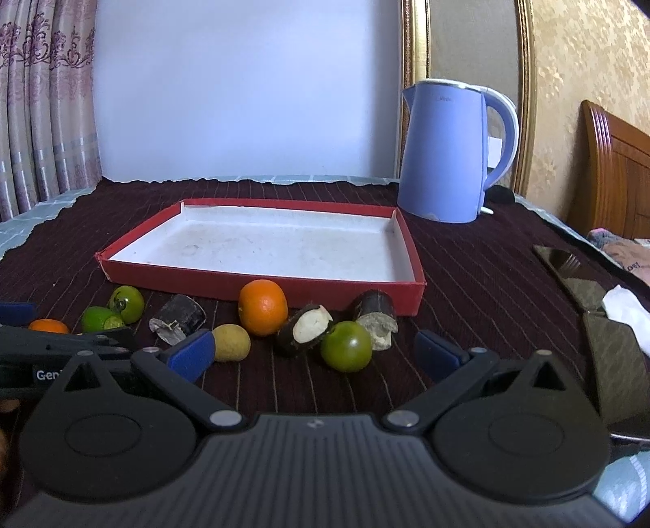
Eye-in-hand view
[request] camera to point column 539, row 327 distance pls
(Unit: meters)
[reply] 0.219 m
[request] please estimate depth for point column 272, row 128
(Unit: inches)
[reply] 35.8 in
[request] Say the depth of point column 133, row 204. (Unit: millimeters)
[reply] 539 mm
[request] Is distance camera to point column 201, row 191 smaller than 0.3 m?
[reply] No
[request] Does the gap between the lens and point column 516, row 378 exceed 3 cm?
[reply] Yes
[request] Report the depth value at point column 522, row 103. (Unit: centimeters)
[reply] 62.8 cm
